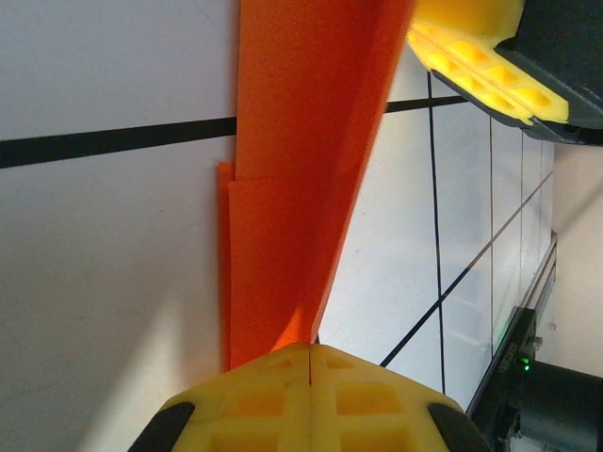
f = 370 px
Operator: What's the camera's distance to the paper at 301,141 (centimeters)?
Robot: 9.5
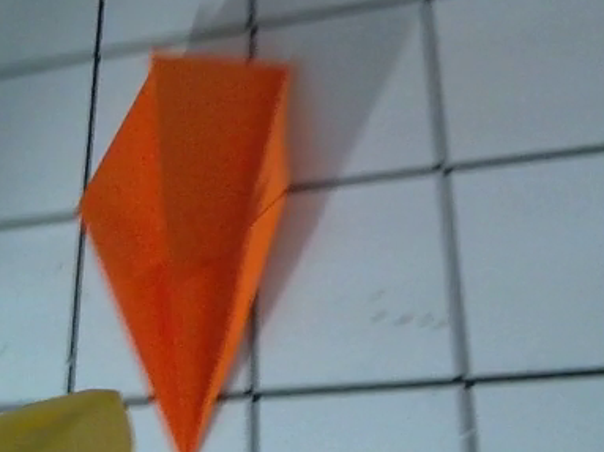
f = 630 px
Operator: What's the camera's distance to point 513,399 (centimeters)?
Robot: 26.6
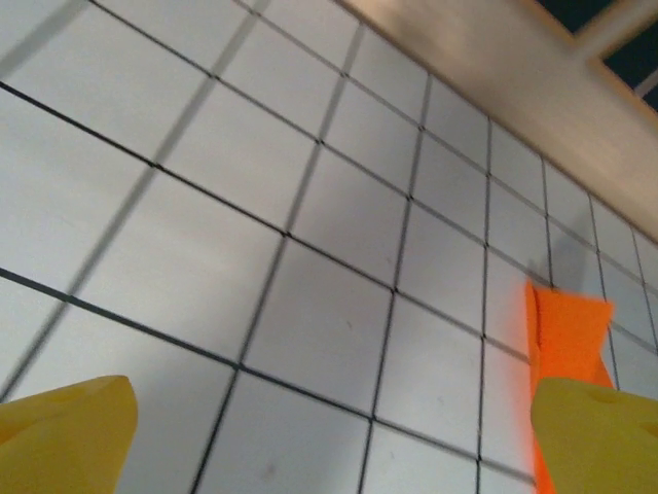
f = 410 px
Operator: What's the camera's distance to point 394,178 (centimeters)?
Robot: 38.1
